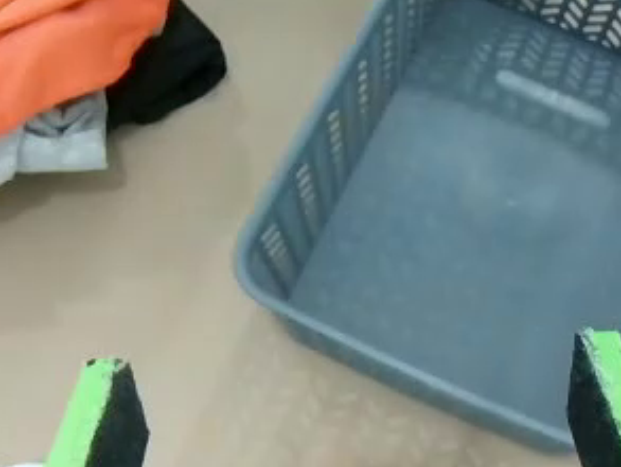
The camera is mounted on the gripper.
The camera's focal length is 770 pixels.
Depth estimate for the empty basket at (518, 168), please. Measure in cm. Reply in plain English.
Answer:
The empty basket at (518, 168) has a depth from the camera of 49.1 cm.
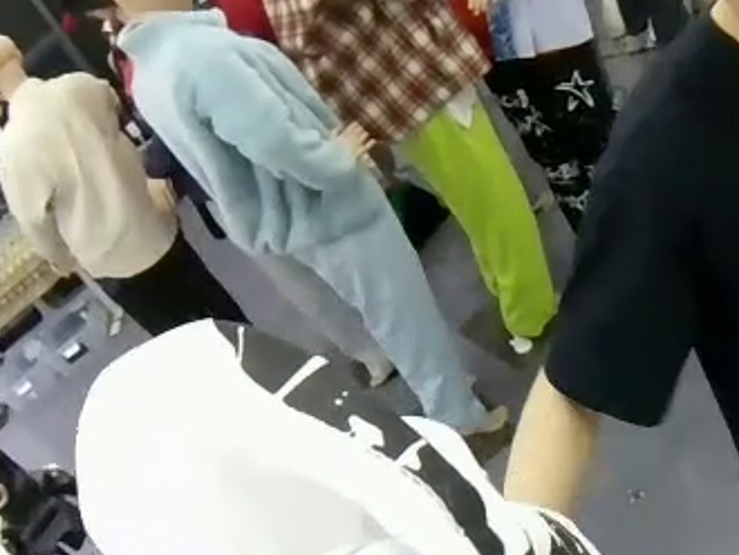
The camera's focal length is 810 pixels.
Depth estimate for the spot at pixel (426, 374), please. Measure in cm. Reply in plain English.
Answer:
The spot at pixel (426, 374) has a depth from the camera of 213.7 cm.
